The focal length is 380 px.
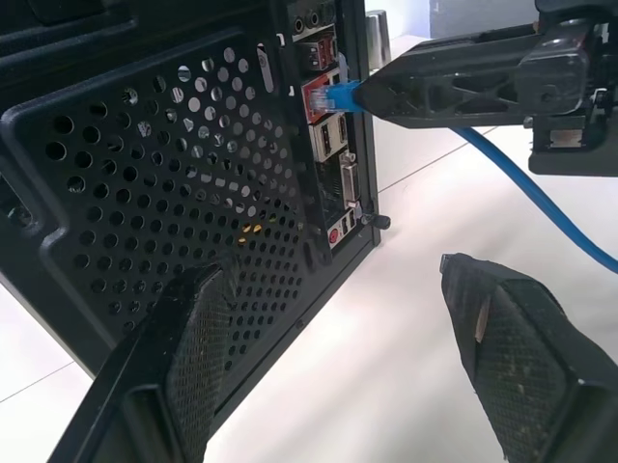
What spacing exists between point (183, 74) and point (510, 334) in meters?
0.122

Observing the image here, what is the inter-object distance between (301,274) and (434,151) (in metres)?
0.203

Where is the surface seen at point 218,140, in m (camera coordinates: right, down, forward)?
(-0.035, -0.036, 0.148)

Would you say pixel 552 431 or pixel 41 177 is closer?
pixel 552 431

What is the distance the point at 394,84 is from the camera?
0.468 ft

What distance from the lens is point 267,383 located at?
207 millimetres

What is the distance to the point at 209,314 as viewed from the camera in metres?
0.081

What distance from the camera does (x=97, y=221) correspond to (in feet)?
0.379

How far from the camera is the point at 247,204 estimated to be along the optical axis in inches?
6.57

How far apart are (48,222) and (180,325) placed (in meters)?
0.066

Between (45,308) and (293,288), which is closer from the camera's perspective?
(45,308)

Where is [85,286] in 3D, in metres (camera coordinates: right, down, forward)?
(-0.070, 0.017, 0.118)

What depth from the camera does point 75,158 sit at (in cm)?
10.8

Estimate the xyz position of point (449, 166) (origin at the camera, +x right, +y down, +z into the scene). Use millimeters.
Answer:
(121, -58, 328)

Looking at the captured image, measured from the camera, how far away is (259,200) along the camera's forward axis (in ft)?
0.564

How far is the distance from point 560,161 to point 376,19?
1.787ft

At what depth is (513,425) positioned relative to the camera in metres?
0.069

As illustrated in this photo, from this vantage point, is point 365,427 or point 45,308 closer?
point 45,308

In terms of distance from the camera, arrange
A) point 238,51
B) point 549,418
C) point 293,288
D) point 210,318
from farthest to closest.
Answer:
1. point 293,288
2. point 238,51
3. point 210,318
4. point 549,418

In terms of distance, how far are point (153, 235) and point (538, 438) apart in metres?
0.121

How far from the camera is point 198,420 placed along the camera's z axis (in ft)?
0.235

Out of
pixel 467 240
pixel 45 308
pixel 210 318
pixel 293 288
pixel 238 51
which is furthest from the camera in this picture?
pixel 467 240

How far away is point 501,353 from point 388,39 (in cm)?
63.5
